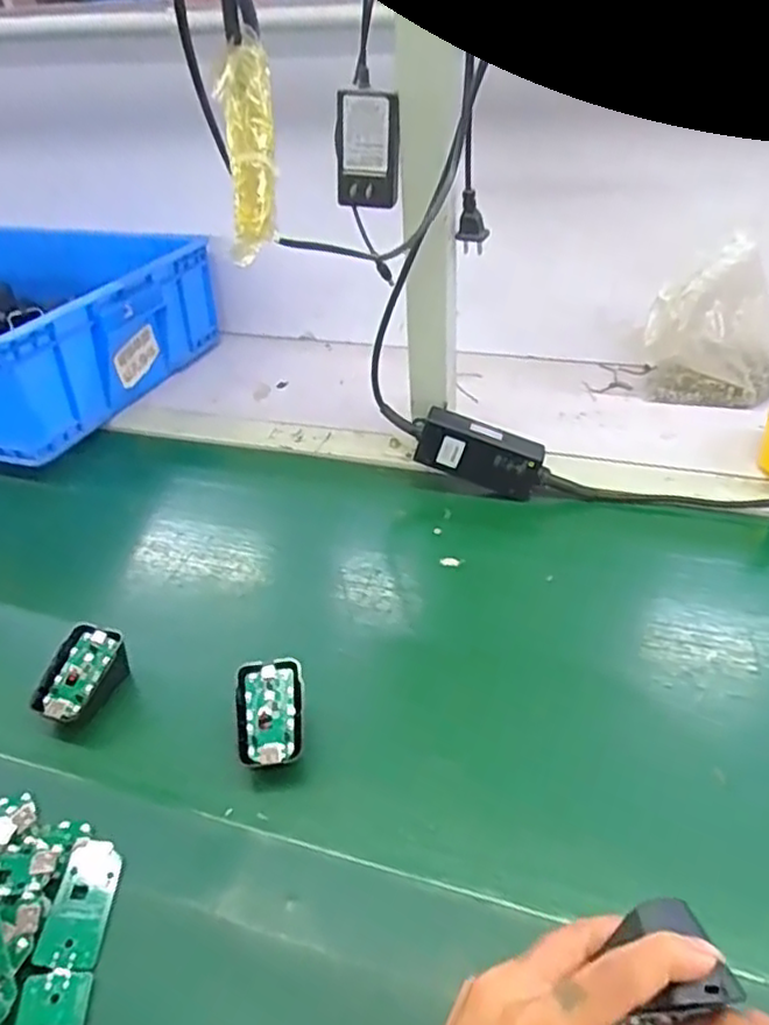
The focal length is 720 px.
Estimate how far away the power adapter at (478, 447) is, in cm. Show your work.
Edges: (420, 433), (539, 477)
Real size ≈ 12.0 cm
Size in the image = √((539 − 420)² + (477 − 433)²) = 127 px
Distance = focal length × real size ÷ size in the image = 720 × 12.0 ÷ 127 = 68.0 cm
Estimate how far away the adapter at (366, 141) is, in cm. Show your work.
Edges: (366, 88), (366, 208)
Real size ≈ 9.6 cm
Size in the image = 208 − 88 = 120 px
Distance = focal length × real size ÷ size in the image = 720 × 9.6 ÷ 120 = 57.6 cm
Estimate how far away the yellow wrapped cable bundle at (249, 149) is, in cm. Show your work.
Edges: (234, 45), (253, 260)
Real size ≈ 7.4 cm
Size in the image = √((253 − 234)² + (260 − 45)²) = 216 px
Distance = focal length × real size ÷ size in the image = 720 × 7.4 ÷ 216 = 24.7 cm
